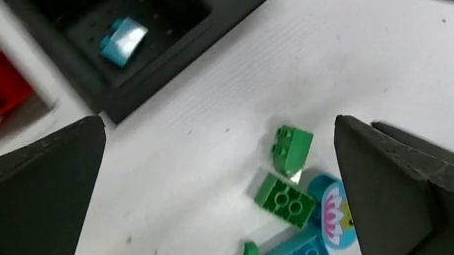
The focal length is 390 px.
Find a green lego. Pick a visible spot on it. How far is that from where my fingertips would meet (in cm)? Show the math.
Where the fingertips would meet: at (216, 124), depth ≈ 14.9 cm
Green lego: at (281, 197), depth ≈ 35.7 cm
Forward = object depth - fingertip depth = 35.7 - 14.9 = 20.8 cm
Right of the fingertips ≈ 5.1 cm
Down from the fingertips ≈ 9.1 cm
Straight-line distance = √(forward² + right² + down²) = √(20.8² + 5.1² + 9.1²) = 23.3 cm
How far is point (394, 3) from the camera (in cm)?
40.9
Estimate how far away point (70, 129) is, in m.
0.126
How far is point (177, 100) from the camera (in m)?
0.352
